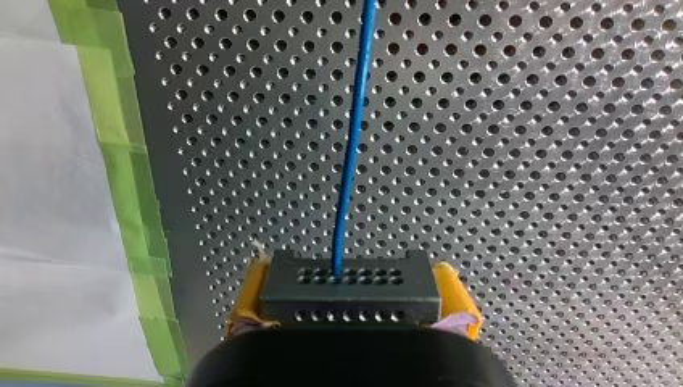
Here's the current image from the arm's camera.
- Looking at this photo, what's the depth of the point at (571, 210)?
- Somewhere near 41.2 cm.
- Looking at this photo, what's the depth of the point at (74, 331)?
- Somewhere near 57.0 cm.
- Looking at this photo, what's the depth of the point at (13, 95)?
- Somewhere near 39.3 cm.
